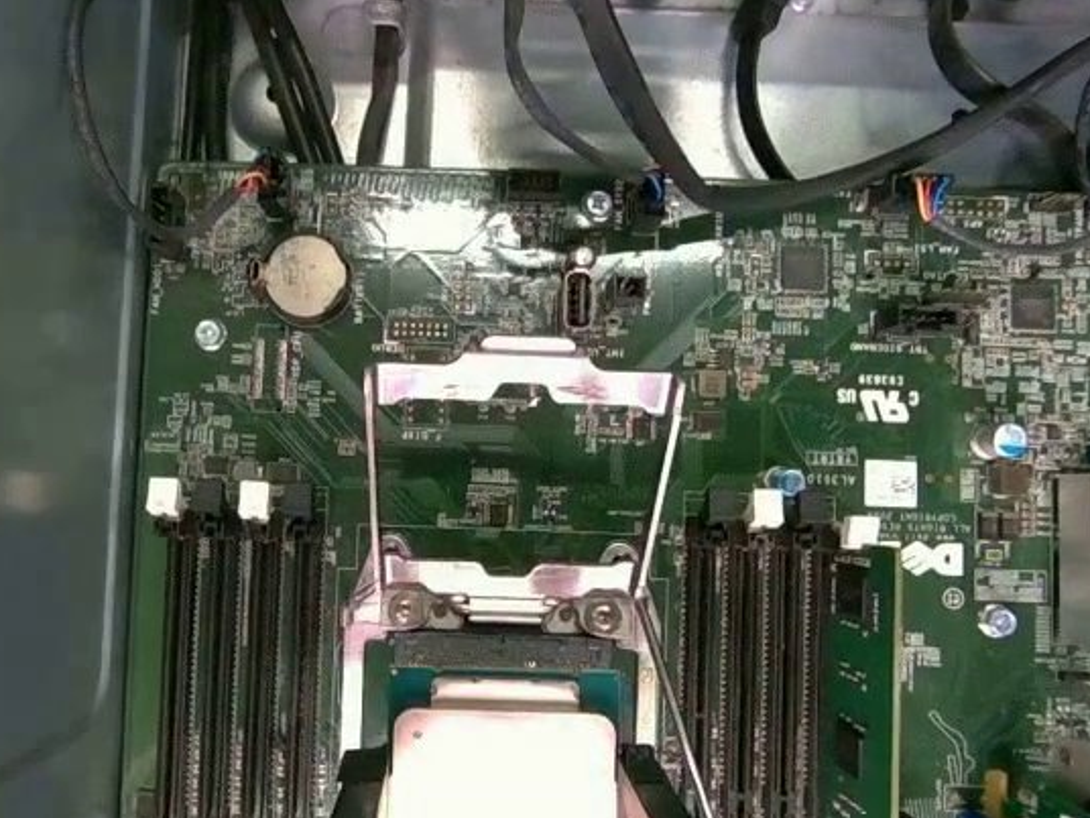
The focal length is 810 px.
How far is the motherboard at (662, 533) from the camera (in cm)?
19.3
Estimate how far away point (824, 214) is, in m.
0.201
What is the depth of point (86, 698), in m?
0.179
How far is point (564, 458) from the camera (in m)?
0.197
